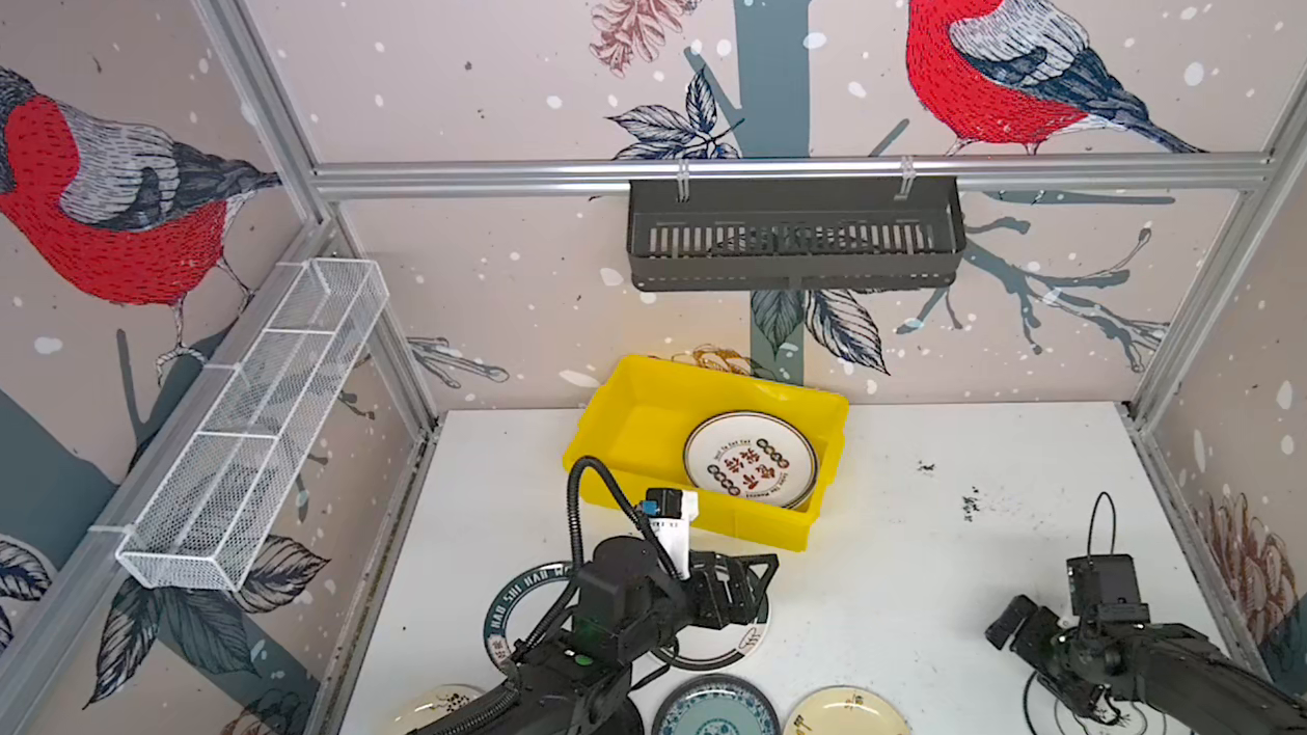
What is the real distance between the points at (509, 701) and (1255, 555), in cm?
97.2
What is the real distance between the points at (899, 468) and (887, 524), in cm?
11.9
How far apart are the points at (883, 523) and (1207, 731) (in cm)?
57.3
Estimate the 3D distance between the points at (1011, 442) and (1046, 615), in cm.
43.7
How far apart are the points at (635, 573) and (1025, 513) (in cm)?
69.1
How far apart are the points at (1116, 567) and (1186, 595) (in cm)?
39.8
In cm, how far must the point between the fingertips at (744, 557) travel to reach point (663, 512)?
13.4
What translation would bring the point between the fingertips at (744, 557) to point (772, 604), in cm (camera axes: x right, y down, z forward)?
3.7, 7.9, 15.9
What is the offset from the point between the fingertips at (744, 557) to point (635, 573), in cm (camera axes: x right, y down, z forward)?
-9.4, -0.7, -19.0
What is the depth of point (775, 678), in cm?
94.2
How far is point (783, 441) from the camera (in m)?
1.177
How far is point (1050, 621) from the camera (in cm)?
84.9
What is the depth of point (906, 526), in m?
1.106
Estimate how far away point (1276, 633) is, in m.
0.975
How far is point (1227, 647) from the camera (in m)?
0.993
